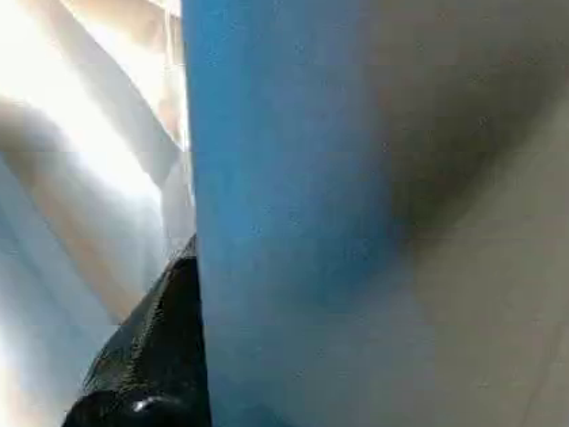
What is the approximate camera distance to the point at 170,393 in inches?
2.50

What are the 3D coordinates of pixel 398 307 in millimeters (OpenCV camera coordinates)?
(11, 9, 52)

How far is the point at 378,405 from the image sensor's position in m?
0.057

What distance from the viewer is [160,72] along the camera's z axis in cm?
33.3

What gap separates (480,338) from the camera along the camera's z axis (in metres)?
0.053

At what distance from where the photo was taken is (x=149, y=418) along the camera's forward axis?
2.45 inches

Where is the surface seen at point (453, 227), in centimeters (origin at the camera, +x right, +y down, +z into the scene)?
(1.5, 0.1, 4.9)

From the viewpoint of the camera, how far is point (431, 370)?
5.5 cm

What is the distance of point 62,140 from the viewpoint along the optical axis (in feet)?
0.904

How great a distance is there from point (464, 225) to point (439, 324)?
11 mm

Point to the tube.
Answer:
(415, 143)

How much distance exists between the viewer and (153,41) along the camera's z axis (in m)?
0.338
